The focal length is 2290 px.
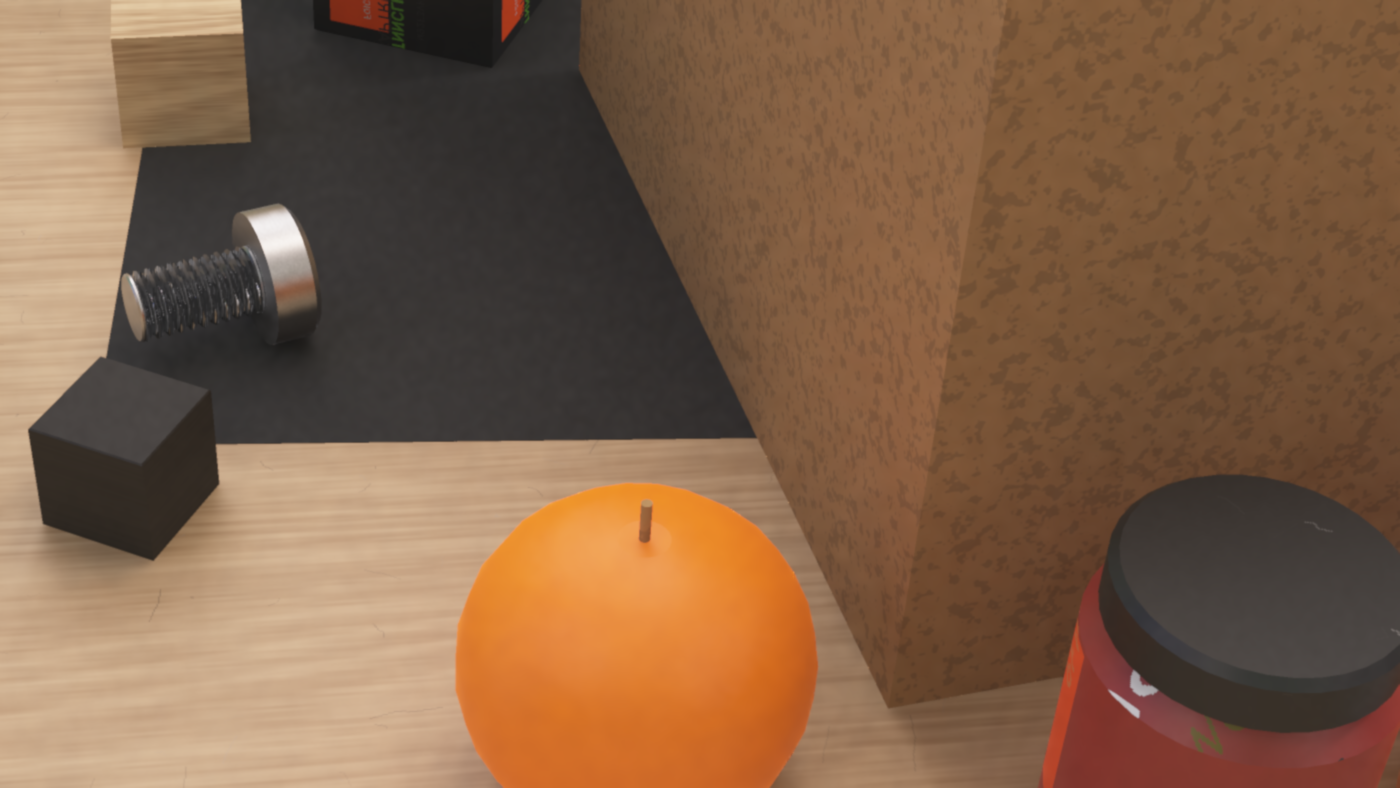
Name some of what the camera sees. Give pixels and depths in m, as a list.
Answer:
- block (125, 457): 0.557 m
- jar (1233, 646): 0.436 m

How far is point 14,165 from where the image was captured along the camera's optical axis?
70.7cm

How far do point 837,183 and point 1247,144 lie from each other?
104 mm

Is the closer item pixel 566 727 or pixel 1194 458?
pixel 566 727

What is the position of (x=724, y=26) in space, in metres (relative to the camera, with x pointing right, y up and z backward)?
(0.006, 0.097, -0.605)

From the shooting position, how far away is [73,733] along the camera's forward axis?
1.739 feet

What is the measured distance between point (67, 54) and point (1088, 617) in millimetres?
441

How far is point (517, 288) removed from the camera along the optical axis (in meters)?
0.67

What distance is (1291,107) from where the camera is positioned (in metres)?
0.47

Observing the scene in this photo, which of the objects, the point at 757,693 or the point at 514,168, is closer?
the point at 757,693

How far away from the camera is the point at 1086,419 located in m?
0.51

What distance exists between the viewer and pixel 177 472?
574 mm

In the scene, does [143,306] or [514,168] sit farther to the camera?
[514,168]

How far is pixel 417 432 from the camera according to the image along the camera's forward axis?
0.62 metres

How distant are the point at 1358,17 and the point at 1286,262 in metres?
0.06

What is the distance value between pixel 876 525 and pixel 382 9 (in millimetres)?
313

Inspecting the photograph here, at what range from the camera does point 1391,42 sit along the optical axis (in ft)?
1.53

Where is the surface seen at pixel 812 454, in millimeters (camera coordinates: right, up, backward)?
(29, -15, -582)
